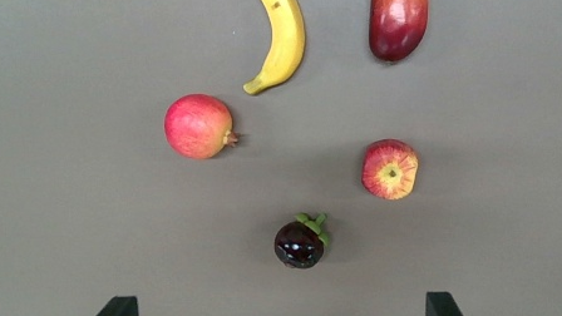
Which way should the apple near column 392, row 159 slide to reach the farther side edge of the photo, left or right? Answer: Left
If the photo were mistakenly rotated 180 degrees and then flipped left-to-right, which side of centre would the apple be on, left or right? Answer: Right
